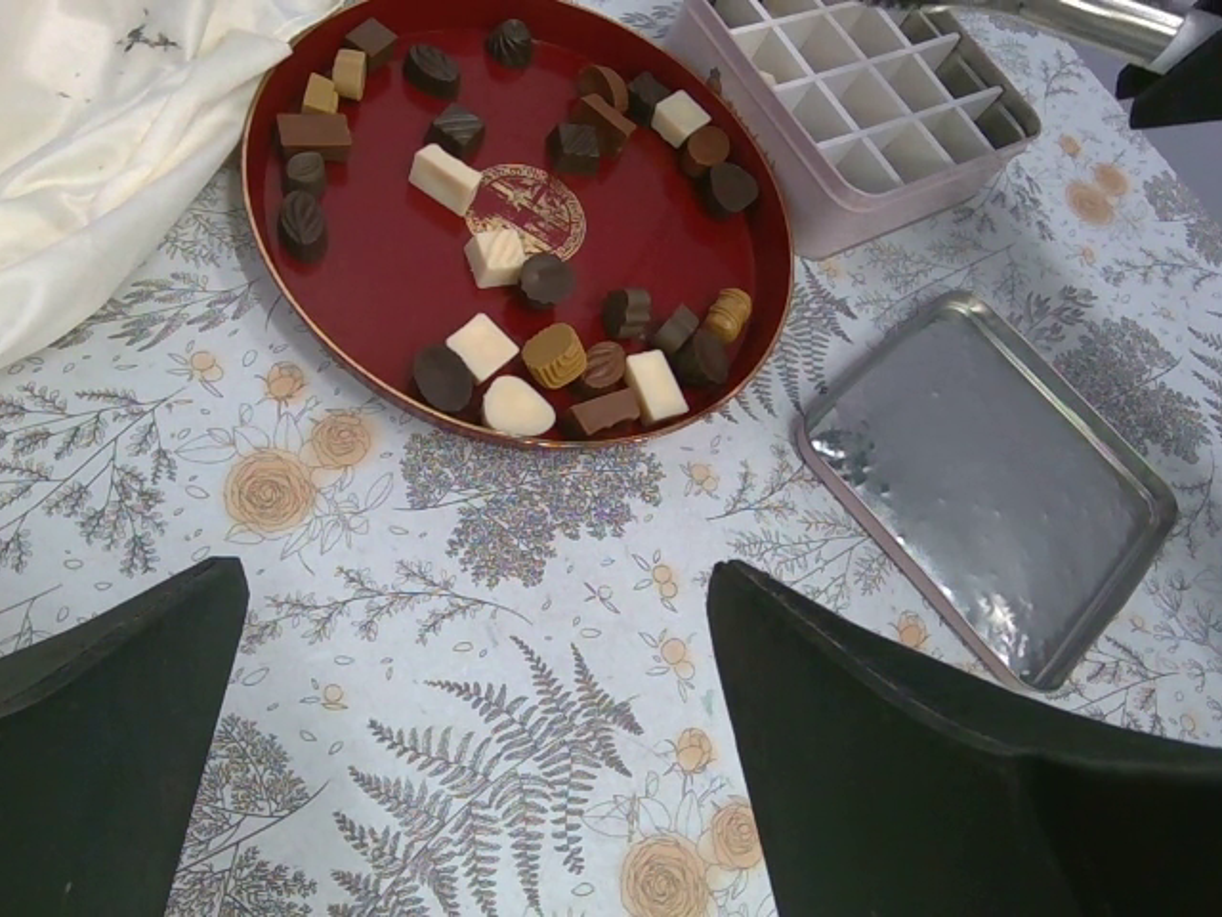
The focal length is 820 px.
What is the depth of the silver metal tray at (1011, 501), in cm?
43.5
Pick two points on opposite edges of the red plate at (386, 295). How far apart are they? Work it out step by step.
Physical size ≈ 29.5 cm
Edge pixels: (254, 222), (785, 222)
Apparent size = 785 − 254 = 531 px
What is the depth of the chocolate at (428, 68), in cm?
46.5
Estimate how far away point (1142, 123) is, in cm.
34.3
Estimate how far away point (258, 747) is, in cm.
32.3
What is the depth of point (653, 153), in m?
0.495
